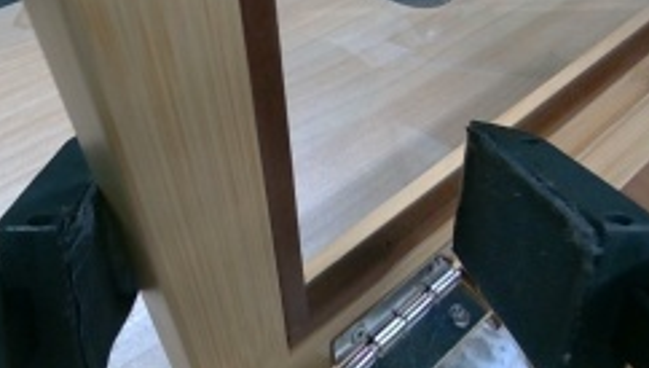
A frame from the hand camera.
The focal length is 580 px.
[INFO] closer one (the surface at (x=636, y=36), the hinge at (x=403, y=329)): the hinge at (x=403, y=329)
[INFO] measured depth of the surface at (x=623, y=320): 0.07 m
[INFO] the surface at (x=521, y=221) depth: 0.08 m
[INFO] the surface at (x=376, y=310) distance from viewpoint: 0.12 m
